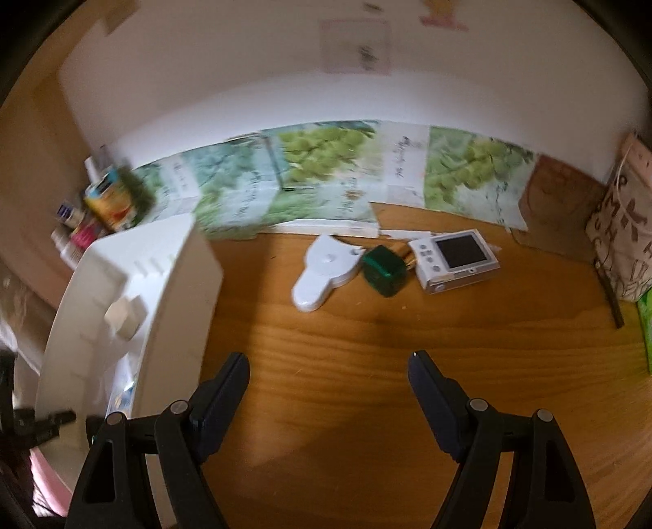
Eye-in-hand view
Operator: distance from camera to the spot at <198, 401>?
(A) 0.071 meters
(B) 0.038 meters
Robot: A
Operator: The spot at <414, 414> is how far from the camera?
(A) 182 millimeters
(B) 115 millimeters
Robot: A
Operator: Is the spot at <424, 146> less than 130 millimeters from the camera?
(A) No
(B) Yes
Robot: A
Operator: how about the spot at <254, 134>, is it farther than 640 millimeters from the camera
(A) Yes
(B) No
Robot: B
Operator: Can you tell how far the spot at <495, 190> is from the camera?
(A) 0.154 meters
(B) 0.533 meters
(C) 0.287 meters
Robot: C
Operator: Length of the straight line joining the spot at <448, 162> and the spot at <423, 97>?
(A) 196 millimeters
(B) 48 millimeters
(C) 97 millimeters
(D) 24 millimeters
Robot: C
